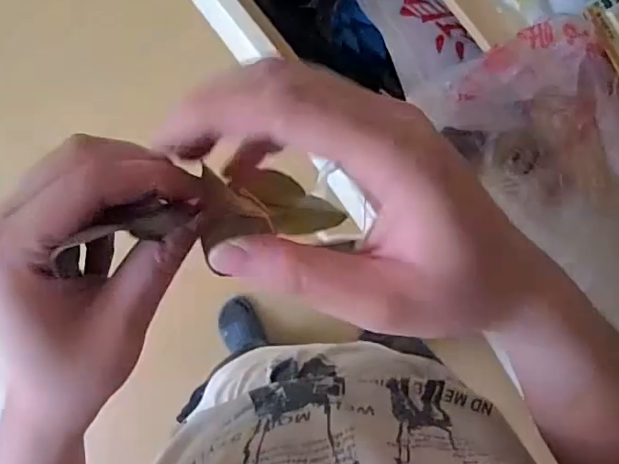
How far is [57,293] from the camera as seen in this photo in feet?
0.621

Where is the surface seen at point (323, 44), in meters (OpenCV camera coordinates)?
(0.018, -0.230, 0.668)

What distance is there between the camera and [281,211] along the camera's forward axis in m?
0.205

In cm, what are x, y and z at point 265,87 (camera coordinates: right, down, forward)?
(-1.3, -4.4, 17.0)

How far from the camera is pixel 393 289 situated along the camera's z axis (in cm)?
18.8

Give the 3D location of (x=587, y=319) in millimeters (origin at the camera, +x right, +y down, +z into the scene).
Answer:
(139, 42, 257)

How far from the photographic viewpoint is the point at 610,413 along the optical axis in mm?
260

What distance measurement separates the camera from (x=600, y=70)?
49.2cm

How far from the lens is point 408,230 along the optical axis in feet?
0.611

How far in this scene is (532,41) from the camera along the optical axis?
17.86 inches

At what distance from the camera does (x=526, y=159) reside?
0.520 meters

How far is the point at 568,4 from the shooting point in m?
0.515
